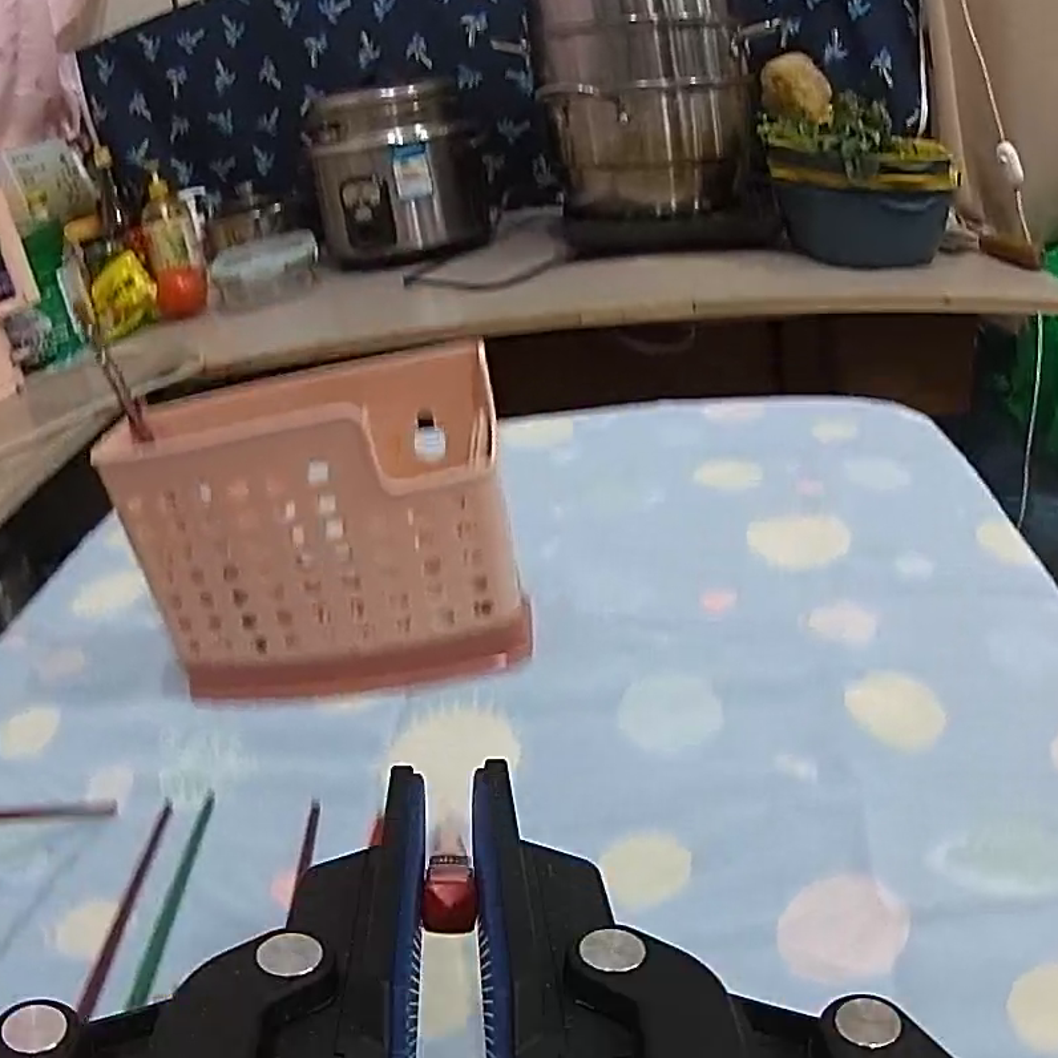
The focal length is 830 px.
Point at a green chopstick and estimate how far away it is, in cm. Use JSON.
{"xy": [168, 912], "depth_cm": 31.2}
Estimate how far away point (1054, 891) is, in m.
0.227
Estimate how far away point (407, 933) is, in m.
0.081
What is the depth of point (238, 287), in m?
1.017
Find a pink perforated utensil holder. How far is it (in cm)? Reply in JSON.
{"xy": [315, 528], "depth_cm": 36.2}
